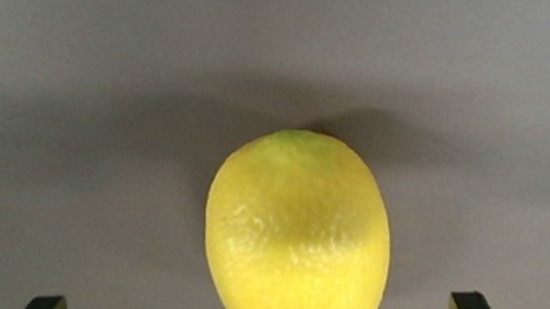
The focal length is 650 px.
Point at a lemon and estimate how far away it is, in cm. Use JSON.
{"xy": [296, 221], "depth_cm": 19.3}
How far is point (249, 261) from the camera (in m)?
0.195
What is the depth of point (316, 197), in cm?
19.6
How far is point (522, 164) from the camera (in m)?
0.228
